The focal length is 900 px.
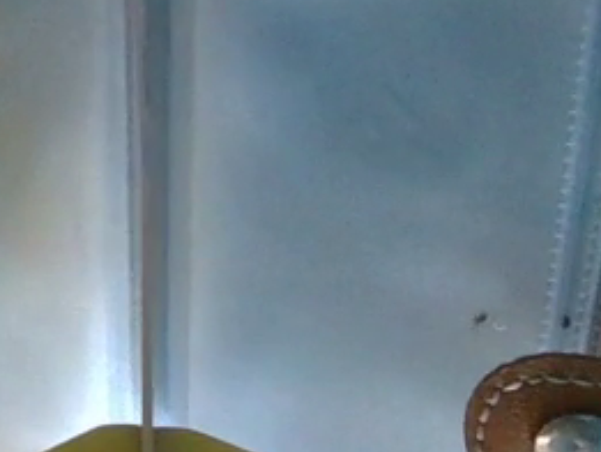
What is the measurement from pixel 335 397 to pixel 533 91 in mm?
56

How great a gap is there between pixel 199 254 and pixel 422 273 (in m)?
0.034

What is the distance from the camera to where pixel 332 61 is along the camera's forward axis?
12.7 centimetres

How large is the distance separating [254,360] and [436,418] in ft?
0.093

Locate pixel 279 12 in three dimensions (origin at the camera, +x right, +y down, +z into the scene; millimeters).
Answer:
(-3, -30, 127)

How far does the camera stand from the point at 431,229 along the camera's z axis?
132mm

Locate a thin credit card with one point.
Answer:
(148, 407)

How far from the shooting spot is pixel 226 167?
0.137 m

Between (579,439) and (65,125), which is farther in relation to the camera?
(65,125)

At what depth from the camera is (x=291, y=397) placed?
0.148 meters

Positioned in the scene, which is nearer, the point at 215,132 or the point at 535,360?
the point at 535,360

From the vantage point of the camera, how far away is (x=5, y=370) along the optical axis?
0.537 ft

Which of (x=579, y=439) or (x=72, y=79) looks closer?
(x=579, y=439)

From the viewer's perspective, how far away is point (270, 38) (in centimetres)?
12.8

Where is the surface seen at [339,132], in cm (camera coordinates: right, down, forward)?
(0.5, -1.3, 13.1)

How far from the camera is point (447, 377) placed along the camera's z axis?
0.139 metres

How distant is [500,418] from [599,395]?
1.2 centimetres

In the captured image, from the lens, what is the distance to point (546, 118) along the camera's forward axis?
0.122m
